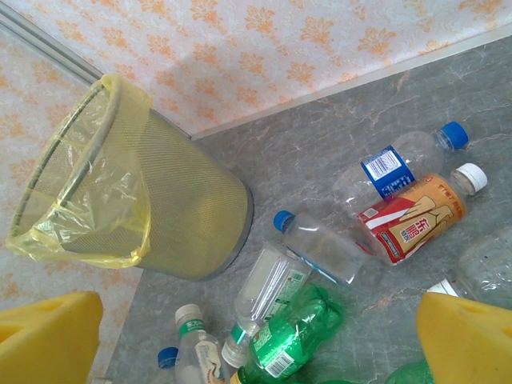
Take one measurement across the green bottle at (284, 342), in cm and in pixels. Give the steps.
Actual size ≈ 5.8 cm
Edges: (266, 325), (305, 363)
Size in the image = √((305 - 266)² + (363 - 325)²) = 54 px
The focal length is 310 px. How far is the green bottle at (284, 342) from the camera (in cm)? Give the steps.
Distance from the camera = focal length × actual size / size in the image = 310 × 5.8 / 54 = 33.3 cm
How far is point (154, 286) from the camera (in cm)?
64.6
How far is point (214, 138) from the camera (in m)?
0.759
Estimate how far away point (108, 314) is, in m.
0.711
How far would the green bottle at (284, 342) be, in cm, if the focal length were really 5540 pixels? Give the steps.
Distance from the camera = focal length × actual size / size in the image = 5540 × 5.8 / 54 = 595.0 cm
